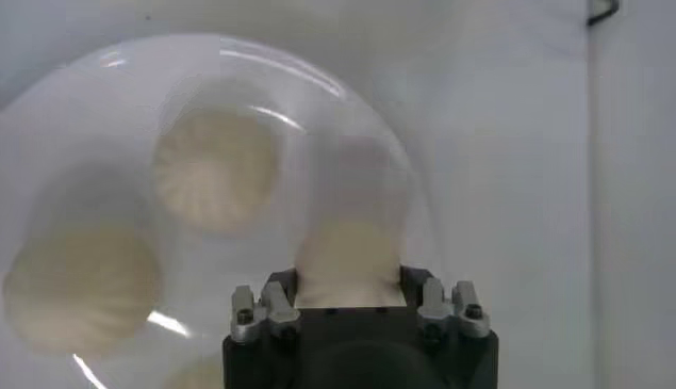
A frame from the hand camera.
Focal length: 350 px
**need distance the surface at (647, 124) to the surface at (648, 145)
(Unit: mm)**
18 mm

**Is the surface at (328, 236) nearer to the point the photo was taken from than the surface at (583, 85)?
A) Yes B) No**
A)

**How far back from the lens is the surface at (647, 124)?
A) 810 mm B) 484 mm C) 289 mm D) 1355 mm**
C)

